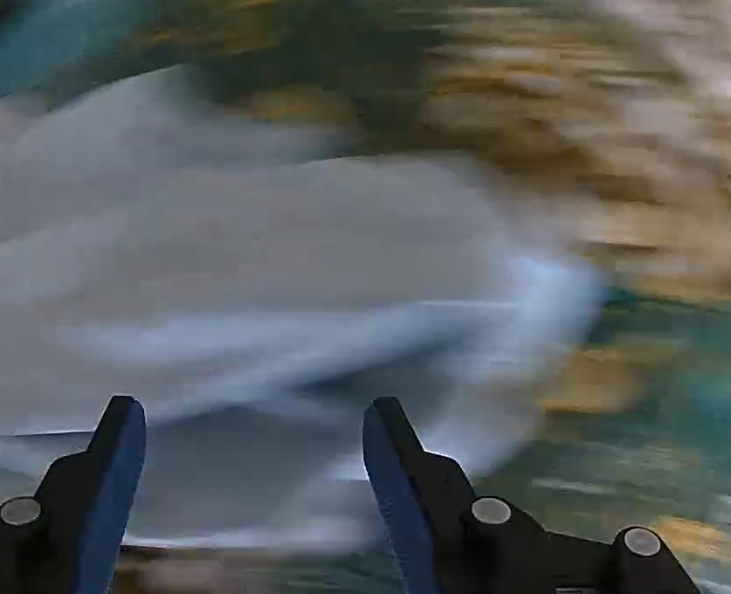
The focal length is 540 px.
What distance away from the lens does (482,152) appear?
263 mm

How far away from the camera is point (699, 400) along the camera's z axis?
0.721 feet

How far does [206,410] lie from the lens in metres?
0.20

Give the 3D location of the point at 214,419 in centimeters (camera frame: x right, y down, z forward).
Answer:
(-5.9, 5.0, 20.4)

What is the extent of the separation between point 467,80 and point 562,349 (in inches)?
6.13

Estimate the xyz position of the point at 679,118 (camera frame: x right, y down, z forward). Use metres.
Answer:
(0.203, -0.104, 0.280)

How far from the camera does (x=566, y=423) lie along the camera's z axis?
215mm

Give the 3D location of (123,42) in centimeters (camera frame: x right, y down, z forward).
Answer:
(-15.3, -16.9, 29.7)

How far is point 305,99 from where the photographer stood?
0.902 ft

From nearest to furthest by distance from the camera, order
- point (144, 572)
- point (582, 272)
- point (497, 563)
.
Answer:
point (497, 563) < point (144, 572) < point (582, 272)

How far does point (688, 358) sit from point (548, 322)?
8.1cm

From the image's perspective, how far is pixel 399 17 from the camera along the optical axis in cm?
30.0

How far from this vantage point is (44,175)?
244 millimetres

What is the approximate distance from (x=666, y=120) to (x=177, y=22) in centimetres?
31.9

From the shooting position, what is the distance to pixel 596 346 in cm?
22.8

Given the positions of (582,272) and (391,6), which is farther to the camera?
(391,6)

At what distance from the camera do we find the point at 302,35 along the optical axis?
29.4 centimetres

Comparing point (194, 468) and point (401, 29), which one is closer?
point (194, 468)

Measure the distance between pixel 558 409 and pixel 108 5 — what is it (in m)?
0.38

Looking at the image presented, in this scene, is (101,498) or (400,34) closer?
(101,498)

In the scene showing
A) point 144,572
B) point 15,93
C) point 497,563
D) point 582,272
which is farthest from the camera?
point 15,93

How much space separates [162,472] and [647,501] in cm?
21.1

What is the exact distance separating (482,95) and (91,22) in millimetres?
273
